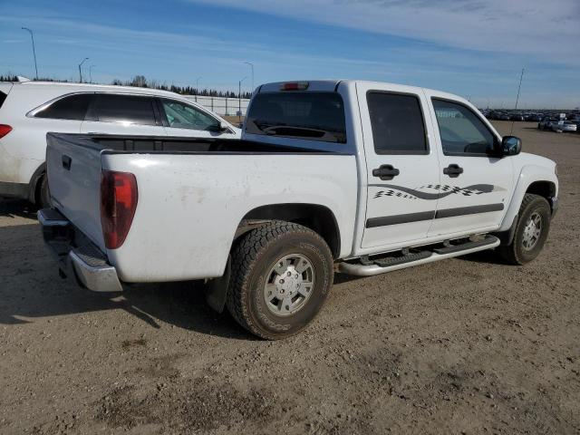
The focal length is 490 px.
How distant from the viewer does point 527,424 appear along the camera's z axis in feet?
9.27

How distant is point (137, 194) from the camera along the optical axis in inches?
112

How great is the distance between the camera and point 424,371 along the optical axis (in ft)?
11.0

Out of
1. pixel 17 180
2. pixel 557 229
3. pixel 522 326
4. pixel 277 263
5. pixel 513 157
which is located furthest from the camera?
pixel 557 229

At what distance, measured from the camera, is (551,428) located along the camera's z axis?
2805mm

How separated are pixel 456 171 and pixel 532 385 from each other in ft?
6.59

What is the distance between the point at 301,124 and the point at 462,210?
1.78 m

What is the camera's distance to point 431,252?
4629mm

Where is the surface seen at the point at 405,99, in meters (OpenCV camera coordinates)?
(1.02, -1.05, 4.35)

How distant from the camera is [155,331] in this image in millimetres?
3754

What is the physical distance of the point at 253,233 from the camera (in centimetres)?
344

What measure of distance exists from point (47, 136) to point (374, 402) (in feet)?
11.2

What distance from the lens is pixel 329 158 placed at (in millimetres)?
3627

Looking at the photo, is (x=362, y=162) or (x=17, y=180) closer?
(x=362, y=162)

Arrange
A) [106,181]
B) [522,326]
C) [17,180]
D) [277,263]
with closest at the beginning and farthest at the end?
[106,181]
[277,263]
[522,326]
[17,180]

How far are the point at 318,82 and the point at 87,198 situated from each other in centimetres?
217

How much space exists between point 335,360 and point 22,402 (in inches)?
76.7

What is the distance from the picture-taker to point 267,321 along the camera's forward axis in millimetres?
3529

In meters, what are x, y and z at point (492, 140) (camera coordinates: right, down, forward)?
(2.08, -0.79, 5.04)

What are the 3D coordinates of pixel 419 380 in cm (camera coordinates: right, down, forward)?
(85, 107, 323)

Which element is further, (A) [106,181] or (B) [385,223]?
(B) [385,223]

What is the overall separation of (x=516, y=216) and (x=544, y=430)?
3.07m
